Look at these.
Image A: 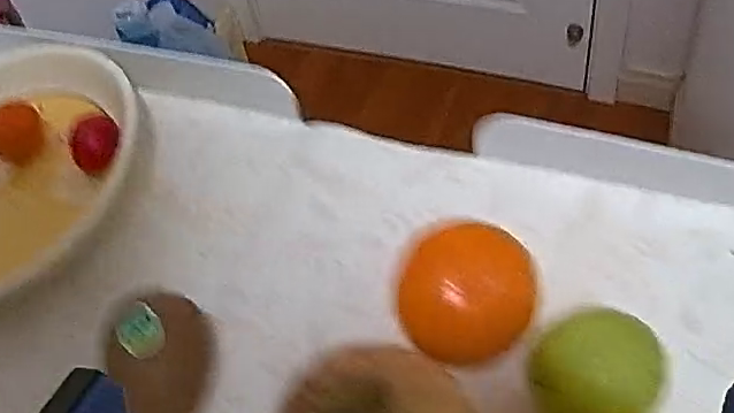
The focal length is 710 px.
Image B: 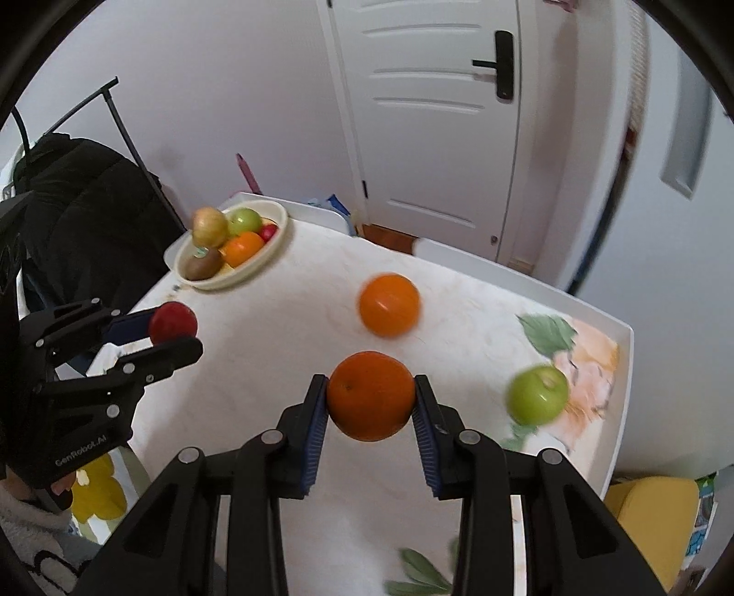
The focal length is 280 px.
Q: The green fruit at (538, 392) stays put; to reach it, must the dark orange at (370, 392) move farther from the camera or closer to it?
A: farther
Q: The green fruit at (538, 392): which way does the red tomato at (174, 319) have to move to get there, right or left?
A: right
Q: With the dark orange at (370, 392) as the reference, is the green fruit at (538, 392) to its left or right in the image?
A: right
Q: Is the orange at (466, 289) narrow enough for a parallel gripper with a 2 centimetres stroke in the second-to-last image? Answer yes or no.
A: no
